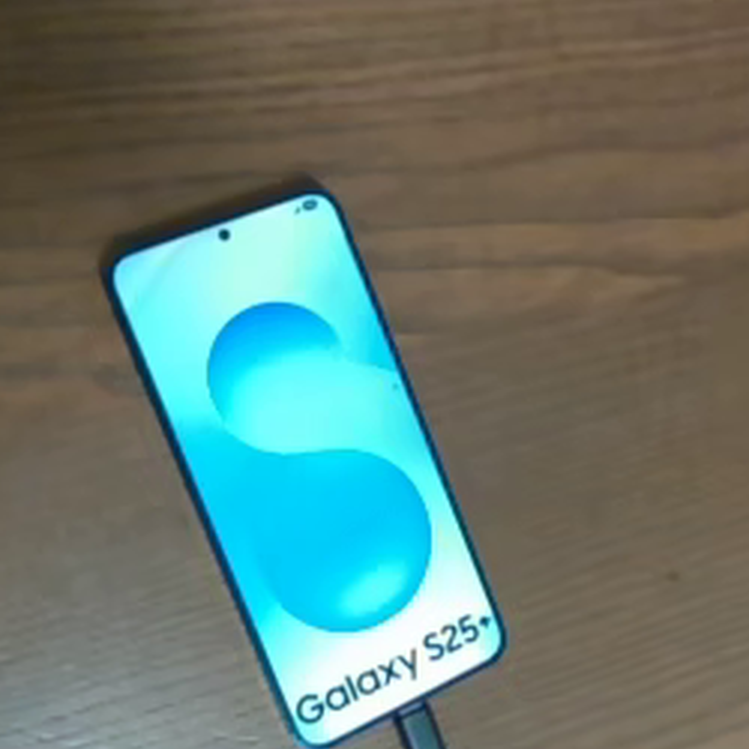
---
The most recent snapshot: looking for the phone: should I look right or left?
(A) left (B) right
(A) left
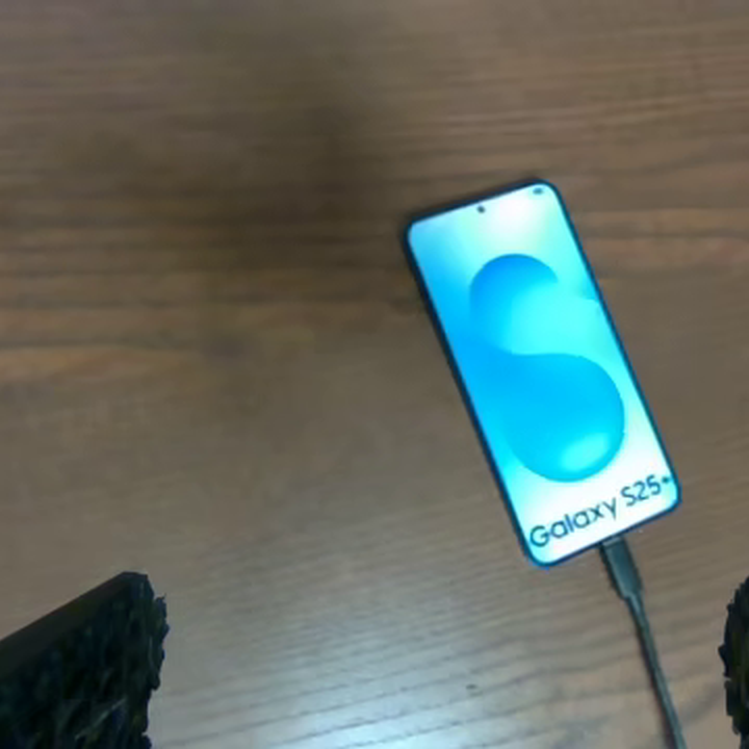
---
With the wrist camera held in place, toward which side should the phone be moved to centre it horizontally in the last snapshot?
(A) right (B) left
(B) left
